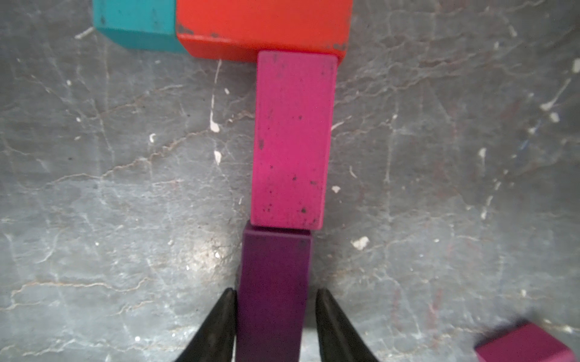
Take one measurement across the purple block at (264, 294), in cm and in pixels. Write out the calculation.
Actual span ~ 2.8 cm
Edges: (237, 291), (306, 299)
Span in pixels = sqrt((306 - 237)**2 + (299 - 291)**2) = 69 px
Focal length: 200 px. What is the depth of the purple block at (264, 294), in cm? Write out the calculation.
Distance = focal length * actual span / span in pixels = 200 * 2.8 / 69 = 8.1 cm
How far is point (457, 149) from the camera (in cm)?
8.9
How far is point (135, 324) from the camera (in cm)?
10.4
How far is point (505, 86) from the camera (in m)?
0.085
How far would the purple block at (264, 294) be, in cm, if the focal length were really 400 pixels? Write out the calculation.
Distance = focal length * actual span / span in pixels = 400 * 2.8 / 69 = 16.2 cm
